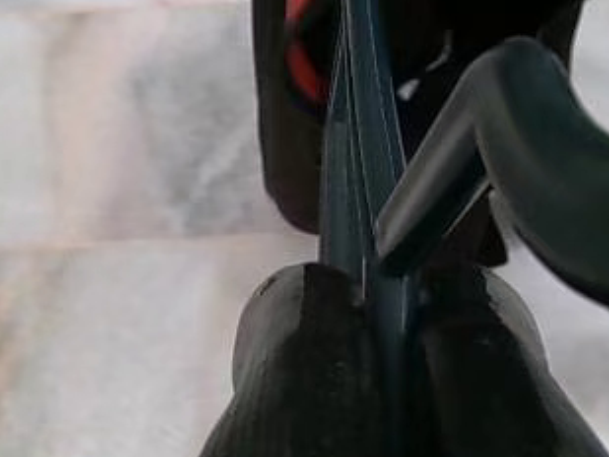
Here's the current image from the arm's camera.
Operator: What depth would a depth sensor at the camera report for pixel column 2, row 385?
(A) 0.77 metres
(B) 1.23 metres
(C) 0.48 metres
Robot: (A) 0.77 metres
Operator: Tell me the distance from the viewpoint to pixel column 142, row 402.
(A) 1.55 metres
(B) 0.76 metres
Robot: (B) 0.76 metres
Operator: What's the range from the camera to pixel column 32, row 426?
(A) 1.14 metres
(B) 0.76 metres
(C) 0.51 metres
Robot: (B) 0.76 metres
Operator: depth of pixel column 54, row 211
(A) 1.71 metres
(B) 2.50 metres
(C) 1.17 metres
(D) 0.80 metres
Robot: (D) 0.80 metres
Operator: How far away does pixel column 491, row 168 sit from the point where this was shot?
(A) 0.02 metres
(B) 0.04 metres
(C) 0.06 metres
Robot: (C) 0.06 metres
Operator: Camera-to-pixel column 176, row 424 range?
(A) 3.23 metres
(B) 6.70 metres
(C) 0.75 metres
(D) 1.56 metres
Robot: (C) 0.75 metres
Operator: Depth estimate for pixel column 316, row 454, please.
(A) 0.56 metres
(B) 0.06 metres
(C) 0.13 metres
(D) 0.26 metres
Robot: (B) 0.06 metres
